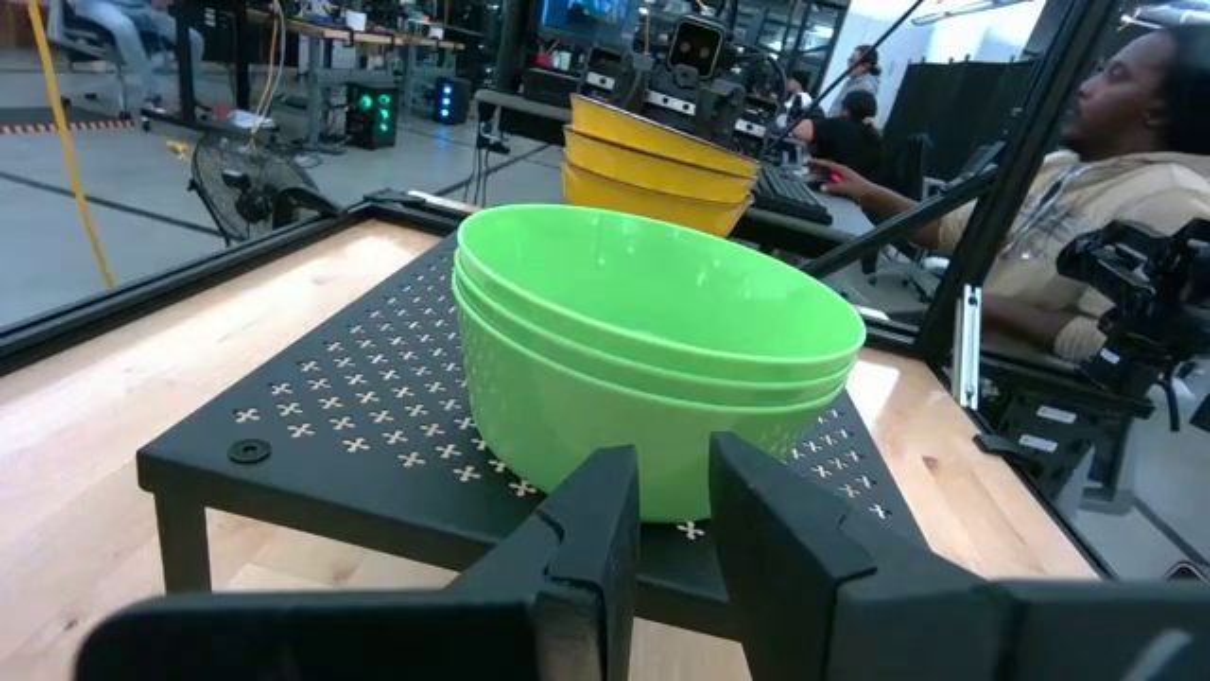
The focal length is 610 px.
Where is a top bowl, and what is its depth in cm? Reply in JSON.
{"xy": [602, 122], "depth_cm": 33.9}
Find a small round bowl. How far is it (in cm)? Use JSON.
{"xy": [553, 415], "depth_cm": 14.9}
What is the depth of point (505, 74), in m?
1.15
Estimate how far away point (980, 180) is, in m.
0.69
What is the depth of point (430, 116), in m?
5.01
